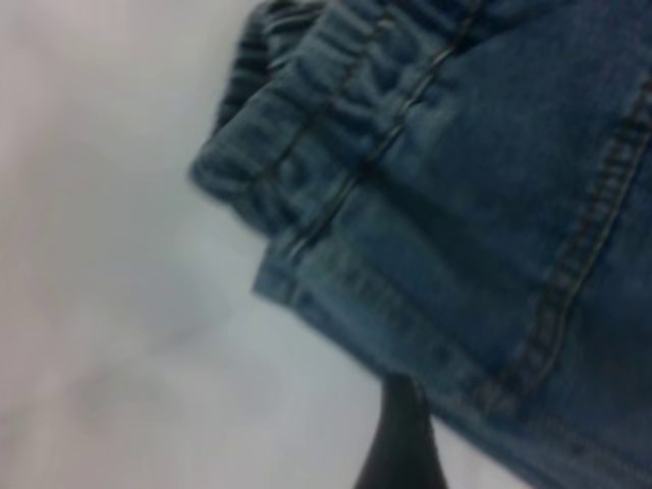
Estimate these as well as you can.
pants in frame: Yes.
